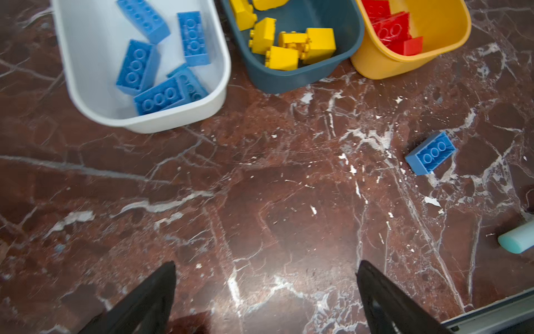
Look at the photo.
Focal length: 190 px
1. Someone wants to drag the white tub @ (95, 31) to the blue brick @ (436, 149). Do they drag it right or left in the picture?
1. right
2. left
1
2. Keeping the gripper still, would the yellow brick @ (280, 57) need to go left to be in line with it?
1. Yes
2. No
1
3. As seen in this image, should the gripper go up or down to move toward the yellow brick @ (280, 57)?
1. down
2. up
2
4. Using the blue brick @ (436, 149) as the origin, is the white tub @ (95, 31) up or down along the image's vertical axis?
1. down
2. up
2
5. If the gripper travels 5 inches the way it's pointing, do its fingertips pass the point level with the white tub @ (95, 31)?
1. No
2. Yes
1
